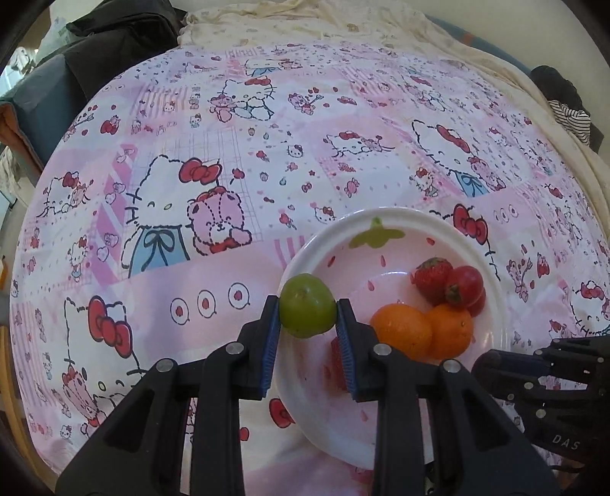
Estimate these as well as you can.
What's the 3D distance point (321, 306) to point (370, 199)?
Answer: My estimate is 119 mm.
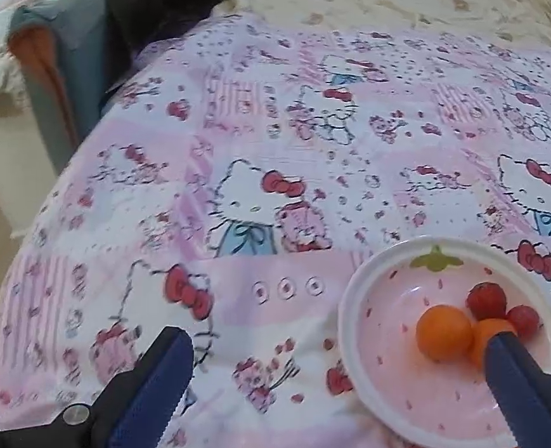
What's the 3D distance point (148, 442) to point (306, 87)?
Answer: My estimate is 532 mm.
